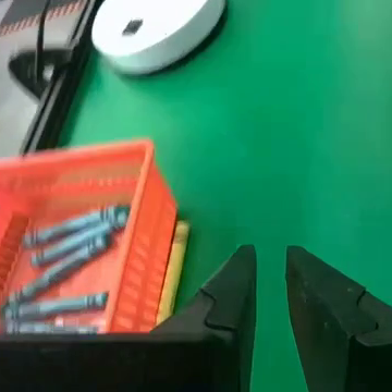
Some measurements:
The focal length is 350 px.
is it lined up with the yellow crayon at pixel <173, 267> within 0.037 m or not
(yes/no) no
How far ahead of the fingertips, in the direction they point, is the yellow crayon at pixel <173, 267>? 0.082 m
